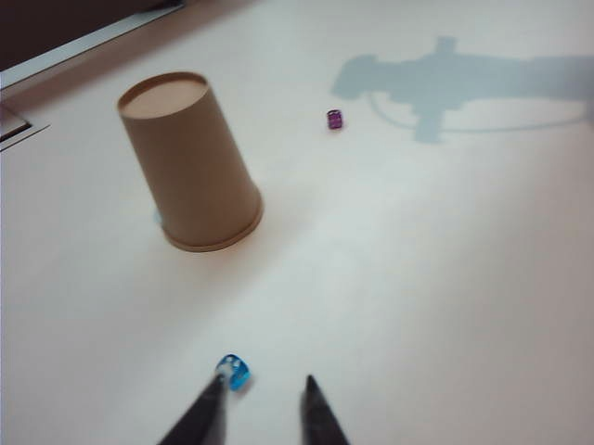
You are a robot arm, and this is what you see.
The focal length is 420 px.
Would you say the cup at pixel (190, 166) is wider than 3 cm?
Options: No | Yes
Yes
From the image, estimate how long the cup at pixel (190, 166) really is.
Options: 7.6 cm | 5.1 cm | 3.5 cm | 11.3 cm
11.3 cm
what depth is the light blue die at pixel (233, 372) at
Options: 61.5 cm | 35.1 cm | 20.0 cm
20.0 cm
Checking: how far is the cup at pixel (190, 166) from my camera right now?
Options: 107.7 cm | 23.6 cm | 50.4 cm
23.6 cm
